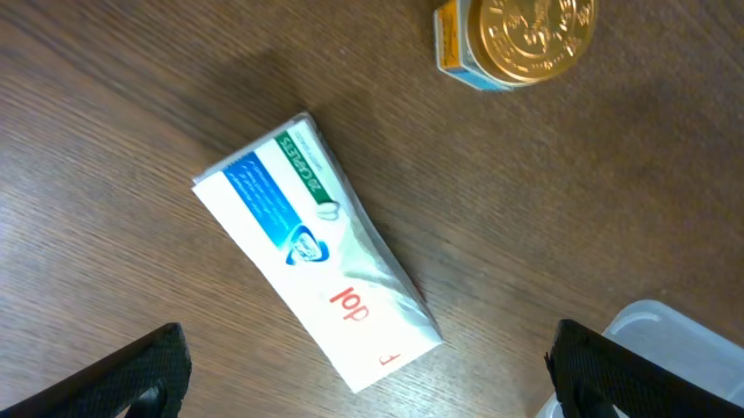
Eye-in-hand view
> is the white toothpaste box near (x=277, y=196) on the gripper's right side
Nope
> Find the gripper-frame vertical offset from the pointing axis to the white toothpaste box. Answer in mm.
Up by 14 millimetres
> Report the depth value at the white toothpaste box. Answer in mm.
Around 142 millimetres
